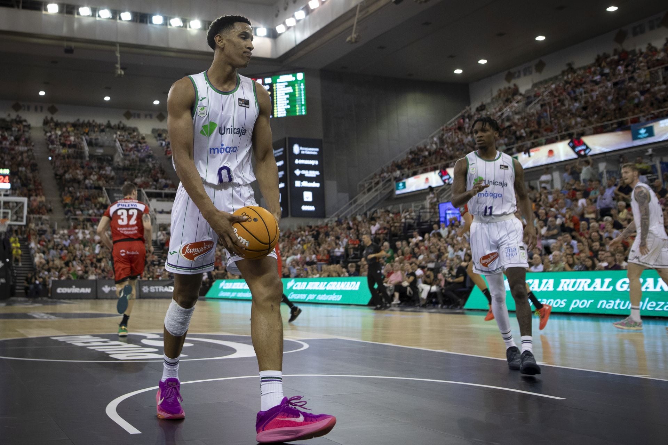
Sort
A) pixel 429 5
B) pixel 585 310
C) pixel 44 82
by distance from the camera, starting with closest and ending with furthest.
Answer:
pixel 585 310 < pixel 429 5 < pixel 44 82

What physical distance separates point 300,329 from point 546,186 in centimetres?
1319

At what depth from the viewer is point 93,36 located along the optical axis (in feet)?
87.7

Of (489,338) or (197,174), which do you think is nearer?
(197,174)

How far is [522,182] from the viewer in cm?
537

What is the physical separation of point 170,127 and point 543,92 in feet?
84.7

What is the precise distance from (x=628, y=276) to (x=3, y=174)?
25063 millimetres

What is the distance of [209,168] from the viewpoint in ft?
10.5

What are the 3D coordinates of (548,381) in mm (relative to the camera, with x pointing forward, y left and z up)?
(4242, -1500, -1112)

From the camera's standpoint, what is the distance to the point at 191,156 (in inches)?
122

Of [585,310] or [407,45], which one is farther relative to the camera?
[407,45]

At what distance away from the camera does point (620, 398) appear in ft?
11.8

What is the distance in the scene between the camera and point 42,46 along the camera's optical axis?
1078 inches

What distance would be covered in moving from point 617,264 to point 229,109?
9488 mm

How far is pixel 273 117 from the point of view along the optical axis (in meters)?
29.7

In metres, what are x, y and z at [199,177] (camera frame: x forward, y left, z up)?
(3.01, 0.66, 0.22)

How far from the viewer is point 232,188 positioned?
320cm

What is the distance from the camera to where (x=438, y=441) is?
2.65 m

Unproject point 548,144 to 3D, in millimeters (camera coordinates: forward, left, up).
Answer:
(21359, -7555, 2745)

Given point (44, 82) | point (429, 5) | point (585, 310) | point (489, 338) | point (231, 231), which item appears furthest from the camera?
point (44, 82)

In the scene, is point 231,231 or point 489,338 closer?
point 231,231

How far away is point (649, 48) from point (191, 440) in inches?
1003

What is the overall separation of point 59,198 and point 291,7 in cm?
1747
